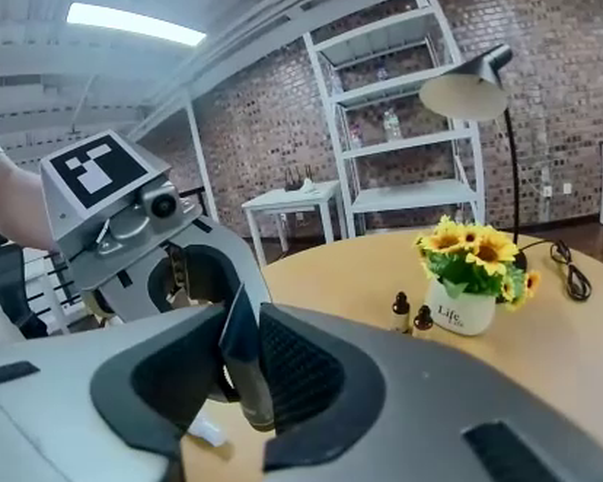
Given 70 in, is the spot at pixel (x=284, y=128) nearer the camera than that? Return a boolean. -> False
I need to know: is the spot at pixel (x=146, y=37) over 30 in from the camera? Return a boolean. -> True
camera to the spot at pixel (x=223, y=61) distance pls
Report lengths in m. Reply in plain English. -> From the viewpoint of this photo, the spot at pixel (x=223, y=61) is 2.193 m away.
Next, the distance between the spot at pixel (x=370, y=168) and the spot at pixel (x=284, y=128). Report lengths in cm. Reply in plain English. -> The actual distance between the spot at pixel (x=370, y=168) and the spot at pixel (x=284, y=128) is close to 107.1 cm.
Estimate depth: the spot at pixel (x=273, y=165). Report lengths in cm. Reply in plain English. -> The z-distance from the camera to the spot at pixel (x=273, y=165) is 261.0 cm.
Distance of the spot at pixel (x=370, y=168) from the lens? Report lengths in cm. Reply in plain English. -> In this image, the depth of the spot at pixel (x=370, y=168) is roughly 216.3 cm.
